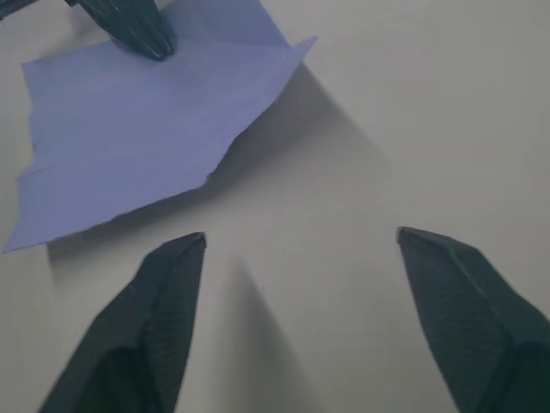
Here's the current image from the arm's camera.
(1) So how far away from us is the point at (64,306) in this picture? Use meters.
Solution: about 0.123 meters
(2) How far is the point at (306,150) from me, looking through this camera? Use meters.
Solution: about 0.142 meters
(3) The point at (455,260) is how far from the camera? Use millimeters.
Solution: about 71 millimeters
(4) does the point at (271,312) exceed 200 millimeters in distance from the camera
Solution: no
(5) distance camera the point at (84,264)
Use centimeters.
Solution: about 13.0 centimeters
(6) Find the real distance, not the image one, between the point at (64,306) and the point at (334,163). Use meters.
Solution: about 0.116 meters
